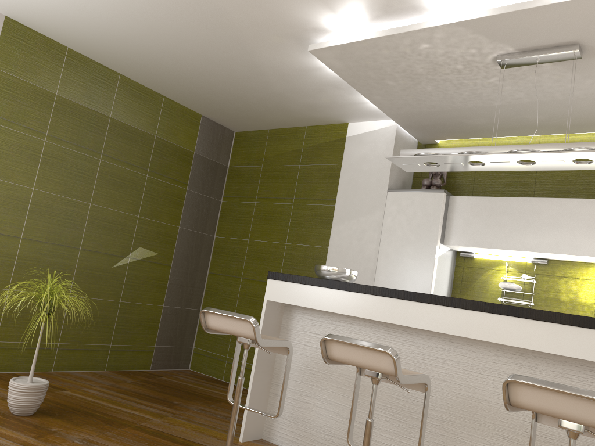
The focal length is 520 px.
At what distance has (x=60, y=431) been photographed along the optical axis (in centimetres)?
300

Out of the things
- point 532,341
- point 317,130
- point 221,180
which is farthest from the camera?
point 221,180

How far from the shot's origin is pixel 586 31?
2797mm

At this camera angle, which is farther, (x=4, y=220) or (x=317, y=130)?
(x=317, y=130)

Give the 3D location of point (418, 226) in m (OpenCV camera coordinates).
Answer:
(1.04, 0.03, 4.43)

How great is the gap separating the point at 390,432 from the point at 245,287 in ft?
8.93

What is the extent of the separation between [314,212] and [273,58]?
1679 millimetres

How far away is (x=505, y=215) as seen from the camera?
4.14 meters

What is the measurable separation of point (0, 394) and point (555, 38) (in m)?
4.19

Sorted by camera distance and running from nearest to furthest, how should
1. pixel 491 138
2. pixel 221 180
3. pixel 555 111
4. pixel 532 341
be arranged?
pixel 532 341, pixel 555 111, pixel 491 138, pixel 221 180

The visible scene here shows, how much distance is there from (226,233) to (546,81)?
3568 millimetres

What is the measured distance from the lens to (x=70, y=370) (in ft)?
15.0

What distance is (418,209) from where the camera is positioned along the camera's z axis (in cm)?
446

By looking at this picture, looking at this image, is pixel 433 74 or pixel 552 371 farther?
pixel 433 74

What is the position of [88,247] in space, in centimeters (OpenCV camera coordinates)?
(-189, 22, 466)

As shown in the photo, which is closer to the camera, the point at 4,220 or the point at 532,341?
the point at 532,341

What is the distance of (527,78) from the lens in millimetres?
3414

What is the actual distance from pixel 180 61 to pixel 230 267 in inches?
89.7

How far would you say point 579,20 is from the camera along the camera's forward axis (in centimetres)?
271

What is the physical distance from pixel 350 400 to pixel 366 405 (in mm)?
120

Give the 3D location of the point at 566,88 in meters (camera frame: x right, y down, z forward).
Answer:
(1.81, -0.91, 3.47)

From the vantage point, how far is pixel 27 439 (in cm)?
278

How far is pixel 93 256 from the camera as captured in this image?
4707mm
